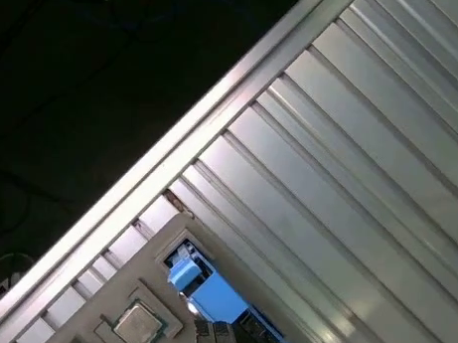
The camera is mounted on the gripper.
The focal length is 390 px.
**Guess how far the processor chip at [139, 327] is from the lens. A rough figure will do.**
~0.34 m

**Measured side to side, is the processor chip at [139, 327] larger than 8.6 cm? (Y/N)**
N

